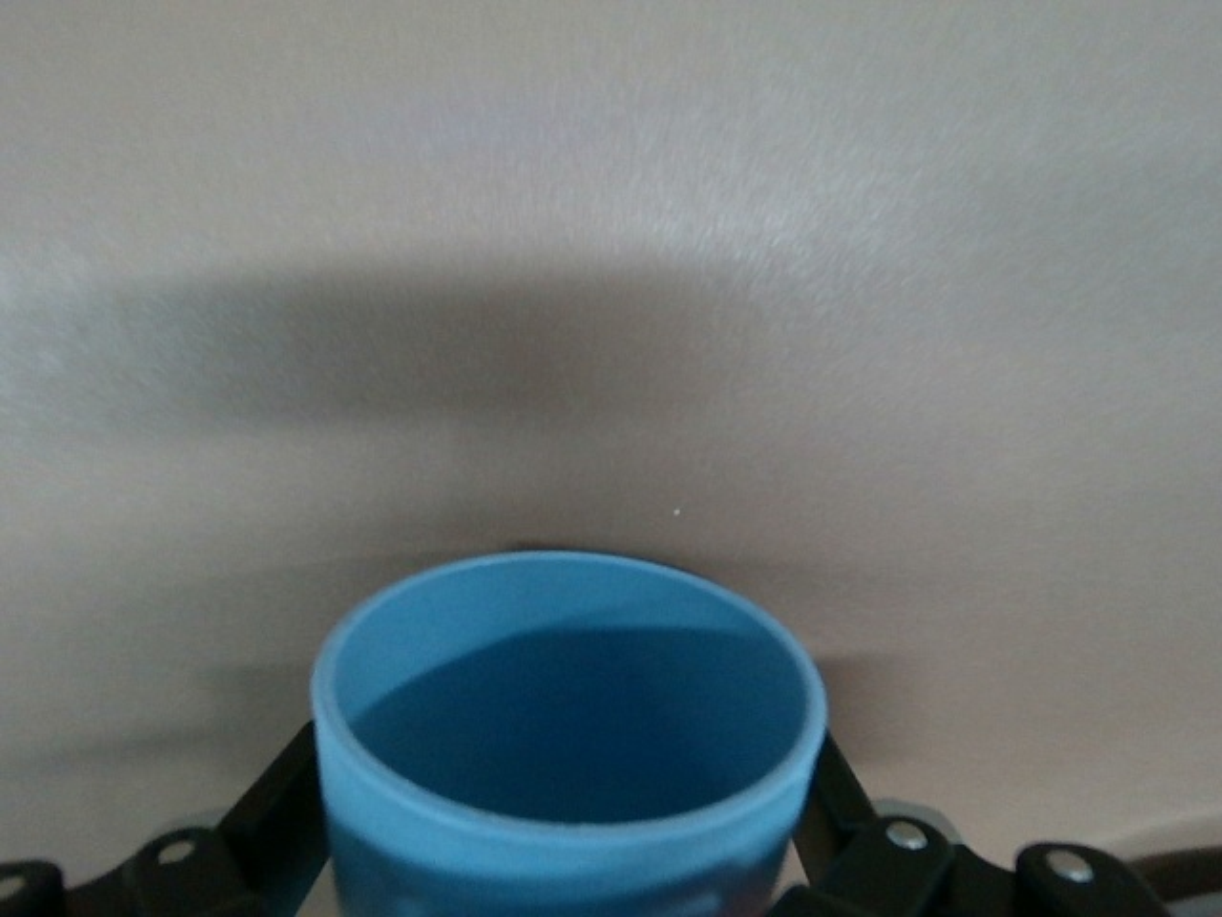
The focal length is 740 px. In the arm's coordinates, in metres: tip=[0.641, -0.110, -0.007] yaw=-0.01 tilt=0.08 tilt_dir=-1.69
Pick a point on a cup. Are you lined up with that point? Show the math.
Cup: at (569, 753)
Going straight down, the gripper lands at: (567, 730)
Gap right in the image: about 0.001 m
Gap up in the image: about -0.001 m
Image right, in the arm's axes = (cos(yaw), sin(yaw)) = (cos(-0.01), sin(-0.01)) = (1.000, -0.010)
Image up, in the arm's axes = (-sin(yaw), cos(yaw)) = (0.010, 1.000)
Move = gap right * image right + gap up * image up = 0.001 * (1.000, -0.010) + (-0.001) * (0.010, 1.000) = (0.001, -0.001) m
New position = tip + move = (0.641, -0.110) + (0.001, -0.001) = (0.642, -0.111) m
Length of the move = sqrt(0.001^2 + (-0.001)^2) = 0.001 m
Lined up (within 0.02 m)? 0.001 < 0.02, so yes
